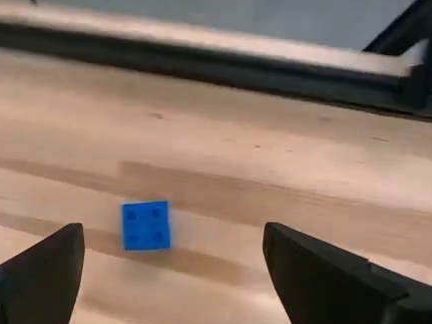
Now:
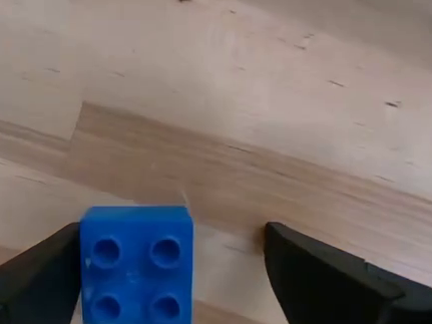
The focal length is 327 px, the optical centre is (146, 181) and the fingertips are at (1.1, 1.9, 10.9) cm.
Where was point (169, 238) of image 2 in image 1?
[157, 208]
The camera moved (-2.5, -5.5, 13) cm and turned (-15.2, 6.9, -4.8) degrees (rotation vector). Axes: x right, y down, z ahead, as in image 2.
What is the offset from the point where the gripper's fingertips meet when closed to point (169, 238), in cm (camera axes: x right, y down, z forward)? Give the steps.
Same point in image 1: (157, 208)
Lens distortion: small
With the camera's turn undone = (157, 208) rotated by (15.2, -6.9, 4.8) degrees = (119, 120)
Parallax in y = 120 - 238 = -118 px
Pixels from centre = 120 - 181 = -61 px
Depth = (focal length · move down - pixels from centre · move ahead) / parallax = (327 · (-5.5) - (-61) · 13) / (-118) = (-1798.5 - (-793)) / (-118) = -1005.5 / (-118) = 8.5 cm
Right of the camera = (x - centre x) · depth / focal length = (169 - 146) · 8.5 / 327 = 0.6 cm
Down from the camera = (y - centre y) · depth / focal length = (238 - 181) · 8.5 / 327 = 1.5 cm
From the fingertips = (right, down, depth) - fingertips = (0.6, 1.5, 8.5) - (1.1, 1.9, 10.9) = (-0.5, -0.4, -2.4) cm
Is that point where the fingertips would close? maybe
